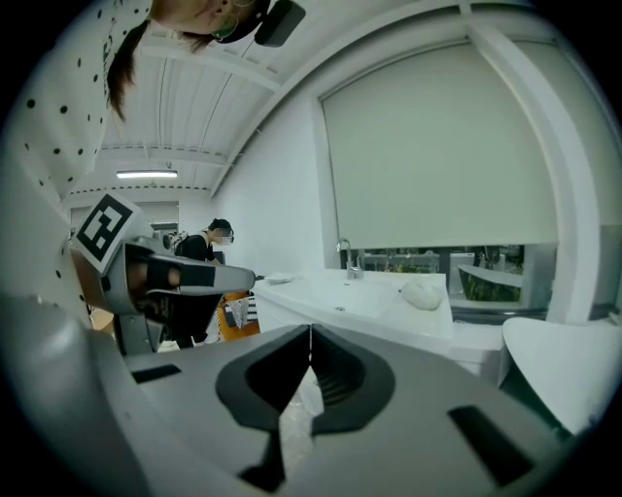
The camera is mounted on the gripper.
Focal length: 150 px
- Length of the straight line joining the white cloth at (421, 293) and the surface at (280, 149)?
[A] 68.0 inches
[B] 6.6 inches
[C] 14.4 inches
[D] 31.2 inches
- [A]
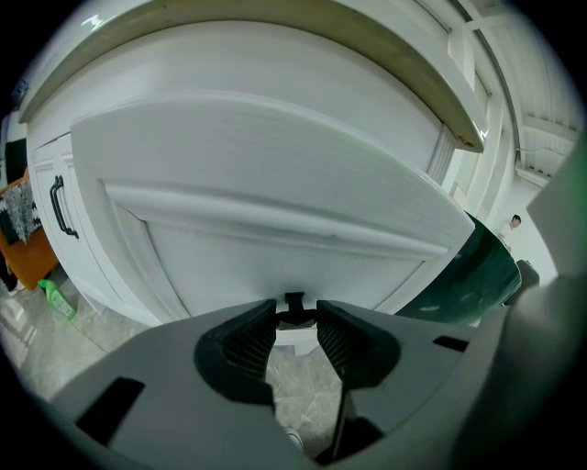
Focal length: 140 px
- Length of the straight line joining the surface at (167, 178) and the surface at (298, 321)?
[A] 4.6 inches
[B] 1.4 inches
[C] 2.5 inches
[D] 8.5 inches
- [A]
